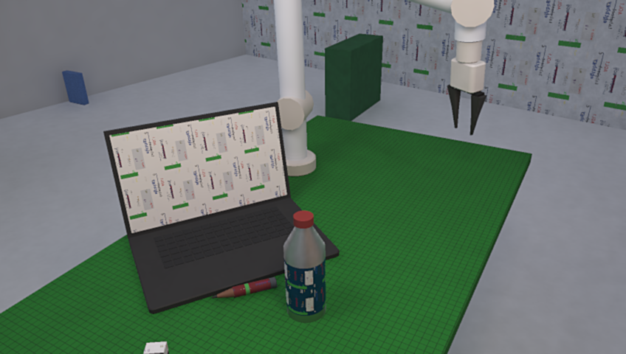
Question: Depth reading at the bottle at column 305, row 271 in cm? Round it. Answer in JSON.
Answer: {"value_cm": 75}

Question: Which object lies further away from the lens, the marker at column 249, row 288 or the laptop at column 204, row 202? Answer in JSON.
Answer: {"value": "laptop"}

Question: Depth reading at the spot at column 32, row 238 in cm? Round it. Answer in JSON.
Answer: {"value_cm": 225}

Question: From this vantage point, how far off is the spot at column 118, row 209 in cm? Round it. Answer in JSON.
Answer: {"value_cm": 247}

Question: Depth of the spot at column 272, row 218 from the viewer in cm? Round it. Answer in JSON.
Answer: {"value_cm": 105}

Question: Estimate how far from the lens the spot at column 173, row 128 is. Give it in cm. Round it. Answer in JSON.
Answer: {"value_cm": 99}

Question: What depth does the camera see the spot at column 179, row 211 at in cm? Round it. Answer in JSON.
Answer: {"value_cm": 103}

